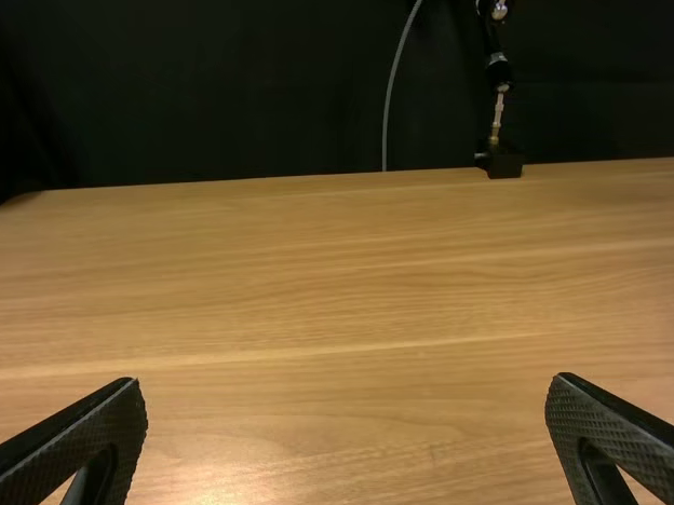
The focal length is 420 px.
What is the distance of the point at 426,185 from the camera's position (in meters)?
0.565

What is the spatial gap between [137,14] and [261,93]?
7.49 inches

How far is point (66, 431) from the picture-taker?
65mm

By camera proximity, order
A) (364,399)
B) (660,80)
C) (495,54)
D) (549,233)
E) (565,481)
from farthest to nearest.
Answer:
(660,80) → (495,54) → (549,233) → (364,399) → (565,481)

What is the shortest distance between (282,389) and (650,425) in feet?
0.793

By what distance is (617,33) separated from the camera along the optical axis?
63.1 centimetres

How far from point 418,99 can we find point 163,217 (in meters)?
0.414

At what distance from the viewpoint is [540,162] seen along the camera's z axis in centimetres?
72.9

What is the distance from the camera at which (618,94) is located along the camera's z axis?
67.6 centimetres

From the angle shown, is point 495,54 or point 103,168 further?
point 103,168

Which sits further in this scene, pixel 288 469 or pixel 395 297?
pixel 395 297

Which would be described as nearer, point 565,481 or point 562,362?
point 565,481

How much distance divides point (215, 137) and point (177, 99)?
0.248 feet

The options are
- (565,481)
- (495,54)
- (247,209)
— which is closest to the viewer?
(565,481)

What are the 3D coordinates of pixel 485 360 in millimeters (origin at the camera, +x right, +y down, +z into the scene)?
(104, 76, 296)

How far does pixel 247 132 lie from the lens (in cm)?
66.3

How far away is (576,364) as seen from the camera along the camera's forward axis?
29.0cm

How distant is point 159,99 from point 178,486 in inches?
22.17

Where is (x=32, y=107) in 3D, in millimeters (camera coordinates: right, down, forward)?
(-448, -214, 615)

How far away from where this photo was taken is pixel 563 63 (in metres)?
0.649

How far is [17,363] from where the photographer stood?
0.307 metres

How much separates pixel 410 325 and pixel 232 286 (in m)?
0.162

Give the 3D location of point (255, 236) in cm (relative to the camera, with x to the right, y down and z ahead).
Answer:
(-8.8, -1.7, 45.6)
